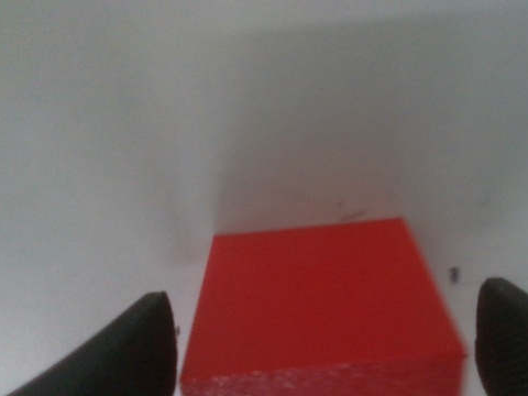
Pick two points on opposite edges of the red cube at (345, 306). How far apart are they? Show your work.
True size: about 5.2 cm
Edges: (197, 306), (444, 306)
Size in pixels = 444 - 197 = 247 px
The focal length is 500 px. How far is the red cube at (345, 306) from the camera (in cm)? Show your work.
Depth = focal length * true size / size in pixels = 500 * 5.2 / 247 = 10.5 cm
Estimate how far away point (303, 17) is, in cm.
10.5
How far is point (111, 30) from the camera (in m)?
0.104
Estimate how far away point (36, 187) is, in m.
0.116
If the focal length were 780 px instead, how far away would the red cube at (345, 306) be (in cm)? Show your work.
Depth = focal length * true size / size in pixels = 780 * 5.2 / 247 = 16.4 cm
